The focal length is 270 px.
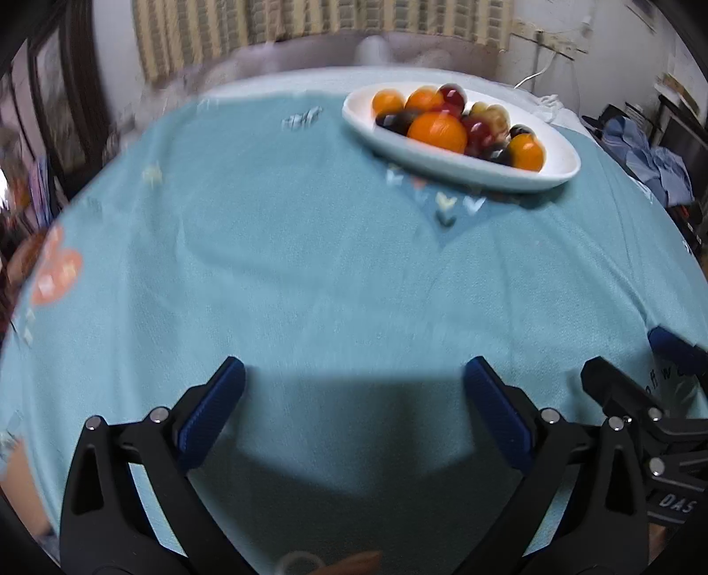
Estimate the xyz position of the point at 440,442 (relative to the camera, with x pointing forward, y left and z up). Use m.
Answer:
(0.094, -0.036, -0.066)

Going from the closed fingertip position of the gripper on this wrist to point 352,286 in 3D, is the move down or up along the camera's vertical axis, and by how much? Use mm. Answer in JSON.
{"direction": "up", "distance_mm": 32}

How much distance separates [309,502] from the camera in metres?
0.080

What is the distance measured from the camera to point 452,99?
26.9 centimetres

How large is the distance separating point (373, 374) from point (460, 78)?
1.996 ft

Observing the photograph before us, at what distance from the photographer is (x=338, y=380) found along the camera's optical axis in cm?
11.3

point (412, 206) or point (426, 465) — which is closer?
point (426, 465)

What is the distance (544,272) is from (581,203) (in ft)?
0.418

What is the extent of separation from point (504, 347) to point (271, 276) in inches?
5.03

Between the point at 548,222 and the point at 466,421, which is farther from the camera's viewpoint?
the point at 548,222

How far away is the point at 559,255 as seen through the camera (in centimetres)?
14.9

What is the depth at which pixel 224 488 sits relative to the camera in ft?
0.263

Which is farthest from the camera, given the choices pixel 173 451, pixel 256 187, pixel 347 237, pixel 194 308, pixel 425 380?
pixel 256 187

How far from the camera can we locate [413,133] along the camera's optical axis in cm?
17.9

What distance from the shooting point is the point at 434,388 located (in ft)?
0.355

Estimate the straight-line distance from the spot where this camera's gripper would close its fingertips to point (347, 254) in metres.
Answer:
0.054

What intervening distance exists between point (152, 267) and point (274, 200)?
0.328ft

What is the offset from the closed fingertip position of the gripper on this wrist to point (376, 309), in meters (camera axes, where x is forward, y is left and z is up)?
(0.002, -0.012, 0.020)

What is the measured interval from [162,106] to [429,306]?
1.230 m

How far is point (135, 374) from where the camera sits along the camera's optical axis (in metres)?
0.104

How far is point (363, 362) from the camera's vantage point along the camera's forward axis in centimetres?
11.7

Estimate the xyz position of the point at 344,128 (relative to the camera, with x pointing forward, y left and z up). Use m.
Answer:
(0.250, 0.009, 0.157)

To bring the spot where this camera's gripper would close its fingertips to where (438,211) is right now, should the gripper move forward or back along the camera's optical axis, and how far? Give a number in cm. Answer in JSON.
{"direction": "forward", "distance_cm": 4.3}

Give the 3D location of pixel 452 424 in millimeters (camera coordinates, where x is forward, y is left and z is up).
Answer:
(98, -41, -61)

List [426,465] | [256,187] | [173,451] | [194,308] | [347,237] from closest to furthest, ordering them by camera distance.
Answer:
[173,451] < [426,465] < [194,308] < [347,237] < [256,187]

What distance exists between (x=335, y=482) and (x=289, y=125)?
0.324 metres

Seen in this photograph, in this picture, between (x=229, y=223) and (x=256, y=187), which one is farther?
(x=256, y=187)
